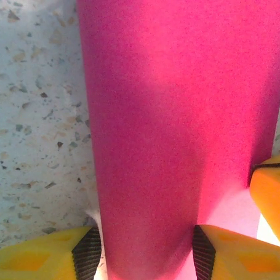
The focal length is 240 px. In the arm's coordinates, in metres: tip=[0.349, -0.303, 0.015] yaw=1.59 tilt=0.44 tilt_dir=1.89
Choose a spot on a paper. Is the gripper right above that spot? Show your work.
Paper: at (183, 110)
Spot straight below the gripper: (143, 235)
Gap right in the picture ≈ 0.015 m
Gap up in the picture ≈ 0.047 m
Picture right, in the arm's axes = (cos(yaw), sin(yaw)) = (cos(1.59), sin(1.59)) = (-0.019, 1.000)
Picture up, in the arm's axes = (-sin(yaw), cos(yaw)) = (-1.000, -0.019)
Move = gap right × picture right + gap up × picture up = 0.015 × (-0.019, 1.000) + 0.047 × (-1.000, -0.019) = (-0.047, 0.014) m
Target = tip + move = (0.349, -0.303) + (-0.047, 0.014) = (0.302, -0.289) m
Distance to move = √((-0.047)² + 0.014²) = 0.049 m
Lined up (within 0.02 m)? 0.049 ≥ 0.02, so no
